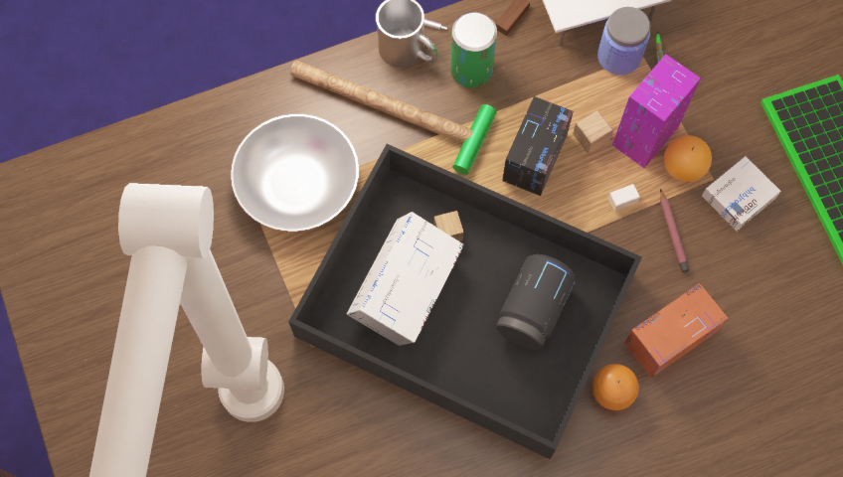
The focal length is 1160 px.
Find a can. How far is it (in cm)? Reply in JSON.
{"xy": [473, 50], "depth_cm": 168.5}
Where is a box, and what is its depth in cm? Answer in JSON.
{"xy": [741, 193], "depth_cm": 170.0}
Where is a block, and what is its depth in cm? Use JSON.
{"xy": [623, 197], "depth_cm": 170.4}
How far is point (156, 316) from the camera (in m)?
1.07
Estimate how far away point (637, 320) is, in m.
1.66
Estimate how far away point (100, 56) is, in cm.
272.4
